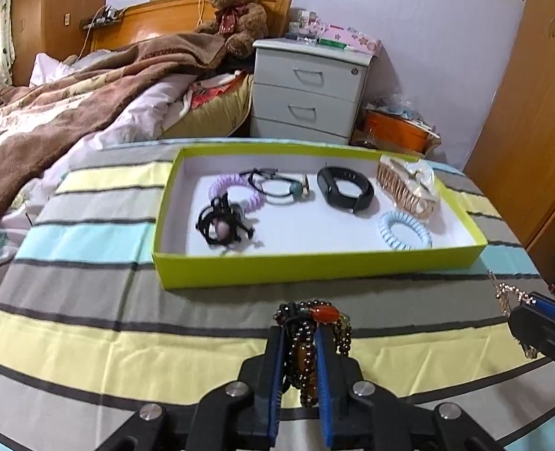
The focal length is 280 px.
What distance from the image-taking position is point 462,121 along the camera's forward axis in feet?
3.72

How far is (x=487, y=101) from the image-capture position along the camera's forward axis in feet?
3.31

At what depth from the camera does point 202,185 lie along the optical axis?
0.28 metres

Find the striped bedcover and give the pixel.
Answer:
[73,349]

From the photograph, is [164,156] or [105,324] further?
[164,156]

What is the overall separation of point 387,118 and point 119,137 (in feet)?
3.37

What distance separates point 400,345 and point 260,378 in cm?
12.9

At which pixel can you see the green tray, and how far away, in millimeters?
(315, 266), 188 millimeters

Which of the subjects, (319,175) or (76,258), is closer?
(76,258)

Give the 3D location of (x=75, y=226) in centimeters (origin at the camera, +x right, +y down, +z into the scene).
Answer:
(-19.7, -0.6, 22.4)

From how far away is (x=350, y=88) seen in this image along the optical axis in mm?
860

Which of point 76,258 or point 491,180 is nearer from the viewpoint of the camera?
point 76,258

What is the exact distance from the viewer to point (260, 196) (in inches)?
10.29

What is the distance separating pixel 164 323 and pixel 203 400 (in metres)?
0.11

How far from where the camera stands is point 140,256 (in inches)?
8.06

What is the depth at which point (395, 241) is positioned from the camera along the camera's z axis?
0.23 meters

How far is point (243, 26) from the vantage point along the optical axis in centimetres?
90.9

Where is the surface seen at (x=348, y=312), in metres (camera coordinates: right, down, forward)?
(0.049, 0.060, 0.185)
